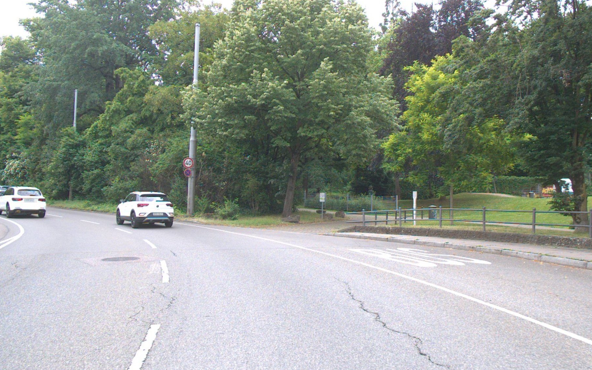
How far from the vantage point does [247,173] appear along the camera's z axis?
33.7 metres

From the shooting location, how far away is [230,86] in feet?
87.1

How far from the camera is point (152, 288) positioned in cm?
864

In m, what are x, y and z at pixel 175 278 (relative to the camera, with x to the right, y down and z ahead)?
(-2.19, 1.61, 9.63)

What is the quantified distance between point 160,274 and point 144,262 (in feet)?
6.64

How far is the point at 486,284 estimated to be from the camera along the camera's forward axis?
8689mm

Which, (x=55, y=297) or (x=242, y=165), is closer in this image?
(x=55, y=297)

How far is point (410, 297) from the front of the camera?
7673 millimetres

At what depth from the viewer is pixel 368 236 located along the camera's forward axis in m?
18.4

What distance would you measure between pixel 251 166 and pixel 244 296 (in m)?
26.4

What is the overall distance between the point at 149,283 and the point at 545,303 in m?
6.20

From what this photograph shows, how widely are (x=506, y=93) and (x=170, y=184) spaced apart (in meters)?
21.9

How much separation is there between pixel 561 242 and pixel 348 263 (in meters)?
6.52

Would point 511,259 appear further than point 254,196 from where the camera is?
No

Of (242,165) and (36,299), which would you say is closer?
(36,299)

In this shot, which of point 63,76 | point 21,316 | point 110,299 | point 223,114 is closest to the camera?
point 21,316

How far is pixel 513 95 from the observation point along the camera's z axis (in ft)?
55.9

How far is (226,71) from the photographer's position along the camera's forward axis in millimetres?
26628

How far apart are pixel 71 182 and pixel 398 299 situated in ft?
140

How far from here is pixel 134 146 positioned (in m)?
39.1

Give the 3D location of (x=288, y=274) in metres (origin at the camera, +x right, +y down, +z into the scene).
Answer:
(-0.13, 1.60, 9.89)

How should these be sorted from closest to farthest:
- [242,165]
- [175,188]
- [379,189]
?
1. [175,188]
2. [242,165]
3. [379,189]

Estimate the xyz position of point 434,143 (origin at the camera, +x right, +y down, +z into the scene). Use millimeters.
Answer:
(5981, -1700, 22679)
